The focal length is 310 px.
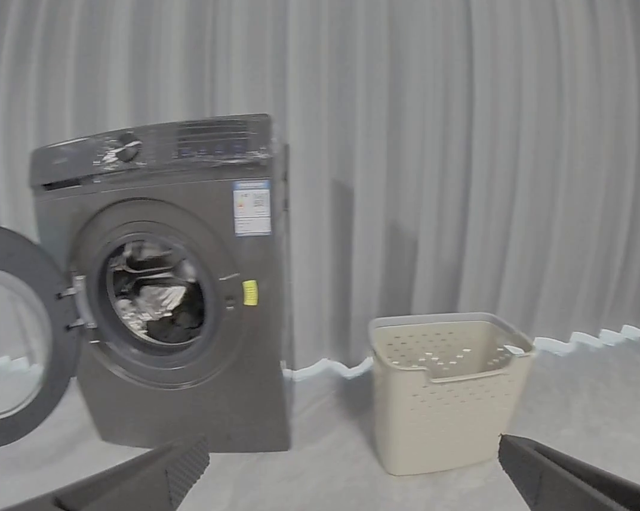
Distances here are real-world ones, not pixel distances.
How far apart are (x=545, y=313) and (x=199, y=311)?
1337 millimetres

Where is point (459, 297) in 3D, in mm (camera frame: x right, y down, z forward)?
(517, 153, 1080)

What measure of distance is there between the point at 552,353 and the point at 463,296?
590mm

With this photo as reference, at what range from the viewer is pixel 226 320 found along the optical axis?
666 mm

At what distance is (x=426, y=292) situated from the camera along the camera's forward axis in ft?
3.592

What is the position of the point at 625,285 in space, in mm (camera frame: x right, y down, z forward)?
(1469, 115, 1084)

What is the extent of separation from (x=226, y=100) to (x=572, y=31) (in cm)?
133.2

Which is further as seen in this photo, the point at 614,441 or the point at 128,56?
the point at 128,56

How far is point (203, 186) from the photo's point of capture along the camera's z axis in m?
0.598

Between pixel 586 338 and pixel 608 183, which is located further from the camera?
pixel 586 338

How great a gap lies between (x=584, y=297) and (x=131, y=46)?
2.063 meters

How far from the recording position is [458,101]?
95.0 cm

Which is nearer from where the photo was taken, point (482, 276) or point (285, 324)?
point (285, 324)

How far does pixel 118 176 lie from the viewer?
582 millimetres

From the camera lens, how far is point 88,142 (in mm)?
571

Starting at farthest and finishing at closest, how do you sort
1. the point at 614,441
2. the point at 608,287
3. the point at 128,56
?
the point at 608,287 → the point at 128,56 → the point at 614,441

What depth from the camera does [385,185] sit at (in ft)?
3.447

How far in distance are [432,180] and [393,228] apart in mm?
213

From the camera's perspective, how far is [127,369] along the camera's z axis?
0.687 meters

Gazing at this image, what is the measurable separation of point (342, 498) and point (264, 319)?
47.0 cm

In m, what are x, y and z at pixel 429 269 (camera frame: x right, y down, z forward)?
(0.392, 0.046, 1.075)

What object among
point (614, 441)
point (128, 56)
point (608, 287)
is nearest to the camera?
point (614, 441)

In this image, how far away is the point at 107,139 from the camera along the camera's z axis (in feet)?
1.877
